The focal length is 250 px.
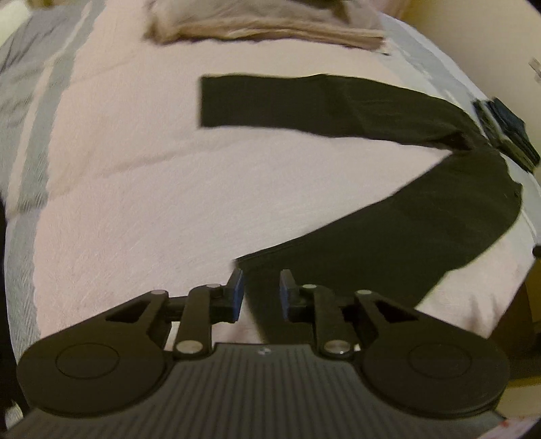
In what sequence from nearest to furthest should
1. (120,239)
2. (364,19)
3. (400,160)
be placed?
(120,239), (400,160), (364,19)

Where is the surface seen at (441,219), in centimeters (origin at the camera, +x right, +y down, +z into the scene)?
(30.4, -0.1, 35.5)

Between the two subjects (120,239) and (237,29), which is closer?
(120,239)

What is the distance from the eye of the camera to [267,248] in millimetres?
303

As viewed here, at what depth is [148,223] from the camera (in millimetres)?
296

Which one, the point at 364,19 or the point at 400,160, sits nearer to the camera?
the point at 400,160

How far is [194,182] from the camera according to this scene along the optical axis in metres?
0.332

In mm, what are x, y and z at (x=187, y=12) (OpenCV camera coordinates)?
(-180, -489, 420)

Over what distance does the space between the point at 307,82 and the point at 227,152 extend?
0.264 m

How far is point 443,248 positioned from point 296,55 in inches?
21.45

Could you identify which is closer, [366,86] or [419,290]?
[419,290]

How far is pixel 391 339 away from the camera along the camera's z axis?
61 millimetres

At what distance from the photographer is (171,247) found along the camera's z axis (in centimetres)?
28.9

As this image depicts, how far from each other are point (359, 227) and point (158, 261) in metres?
0.264

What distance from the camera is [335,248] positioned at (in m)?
0.310

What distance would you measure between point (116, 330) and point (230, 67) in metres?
0.544

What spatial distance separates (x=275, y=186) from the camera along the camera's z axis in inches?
13.76

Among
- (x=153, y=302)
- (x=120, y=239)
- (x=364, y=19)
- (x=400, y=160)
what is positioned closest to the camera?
(x=153, y=302)

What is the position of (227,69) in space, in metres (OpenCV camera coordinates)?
(-0.078, -0.321, 0.462)

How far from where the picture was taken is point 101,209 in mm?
290

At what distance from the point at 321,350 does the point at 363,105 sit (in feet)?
1.745

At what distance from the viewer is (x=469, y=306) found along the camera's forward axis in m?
0.303

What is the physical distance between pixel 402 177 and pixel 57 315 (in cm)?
57.4
